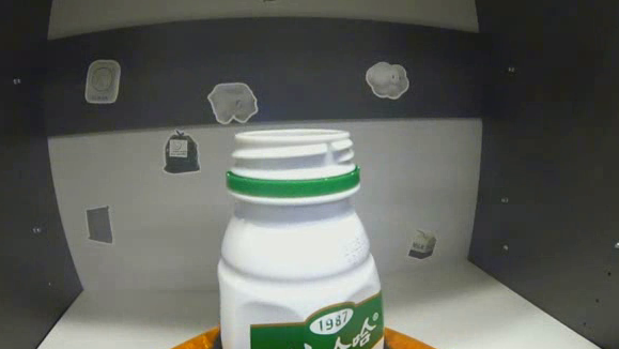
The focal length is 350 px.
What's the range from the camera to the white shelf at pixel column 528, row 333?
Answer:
Estimated at 10 inches.
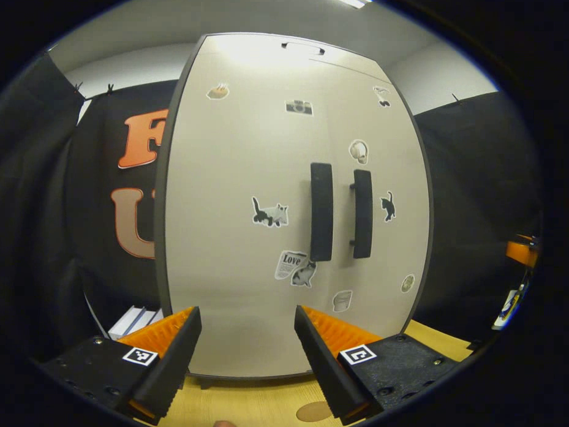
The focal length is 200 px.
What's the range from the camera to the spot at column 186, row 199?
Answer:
Estimated at 9 inches.
